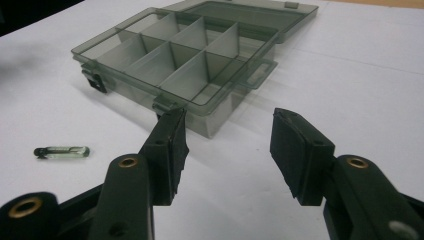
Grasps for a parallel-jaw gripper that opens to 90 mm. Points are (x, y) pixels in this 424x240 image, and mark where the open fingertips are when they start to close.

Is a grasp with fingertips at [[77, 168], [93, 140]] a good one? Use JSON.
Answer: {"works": true}

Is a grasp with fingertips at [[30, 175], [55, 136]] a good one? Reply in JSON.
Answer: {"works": true}

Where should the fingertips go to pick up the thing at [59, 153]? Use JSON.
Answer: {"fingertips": [[24, 151], [108, 153]]}

